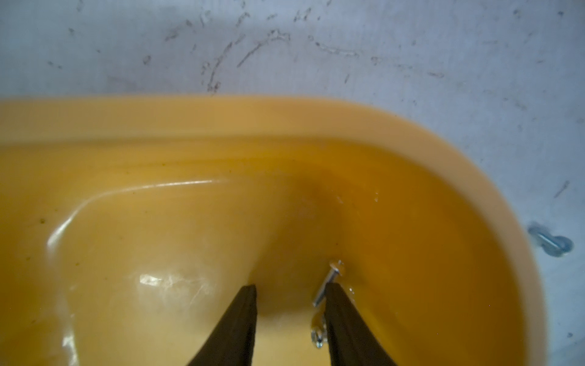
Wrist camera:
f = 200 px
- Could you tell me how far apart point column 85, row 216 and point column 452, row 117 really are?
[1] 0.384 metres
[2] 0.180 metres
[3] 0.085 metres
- 2
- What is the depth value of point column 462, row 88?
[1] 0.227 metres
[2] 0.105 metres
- 2
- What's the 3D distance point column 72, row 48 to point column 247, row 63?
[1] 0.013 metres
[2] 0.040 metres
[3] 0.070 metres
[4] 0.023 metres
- 3
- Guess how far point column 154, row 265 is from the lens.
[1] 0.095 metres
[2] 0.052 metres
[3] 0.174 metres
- 1
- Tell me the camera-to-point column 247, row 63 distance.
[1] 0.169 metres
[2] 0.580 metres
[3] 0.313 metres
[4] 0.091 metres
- 4
